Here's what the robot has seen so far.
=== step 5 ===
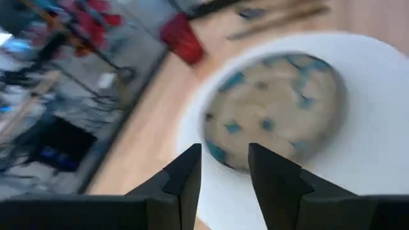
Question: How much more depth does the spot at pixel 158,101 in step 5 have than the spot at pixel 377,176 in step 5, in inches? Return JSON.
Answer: {"result_in": 12.9}

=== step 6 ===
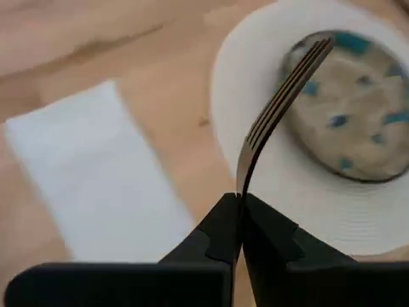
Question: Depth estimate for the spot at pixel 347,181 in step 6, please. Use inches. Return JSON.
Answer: {"result_in": 13.5}

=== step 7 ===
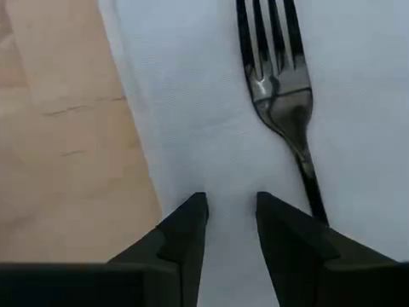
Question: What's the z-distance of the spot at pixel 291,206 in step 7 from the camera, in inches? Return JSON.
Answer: {"result_in": 3.5}

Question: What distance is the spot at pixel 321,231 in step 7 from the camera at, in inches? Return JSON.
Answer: {"result_in": 2.8}

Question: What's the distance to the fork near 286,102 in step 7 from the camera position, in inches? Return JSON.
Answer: {"result_in": 4.2}

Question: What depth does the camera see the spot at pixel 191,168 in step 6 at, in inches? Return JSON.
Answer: {"result_in": 12.3}

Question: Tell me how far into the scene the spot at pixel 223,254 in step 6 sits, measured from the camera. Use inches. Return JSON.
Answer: {"result_in": 2.4}

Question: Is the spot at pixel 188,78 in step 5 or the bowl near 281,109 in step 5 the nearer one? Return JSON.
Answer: {"result": "bowl near 281,109 in step 5"}

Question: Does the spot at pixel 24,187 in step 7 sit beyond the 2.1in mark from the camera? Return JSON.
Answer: {"result": true}

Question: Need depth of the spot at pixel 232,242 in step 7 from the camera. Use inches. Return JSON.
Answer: {"result_in": 4.3}

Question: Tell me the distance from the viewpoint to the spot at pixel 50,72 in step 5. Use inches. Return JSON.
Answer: {"result_in": 83.8}

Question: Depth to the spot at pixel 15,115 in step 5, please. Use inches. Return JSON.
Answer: {"result_in": 73.1}

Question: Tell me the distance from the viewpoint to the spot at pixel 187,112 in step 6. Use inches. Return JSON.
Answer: {"result_in": 13.0}

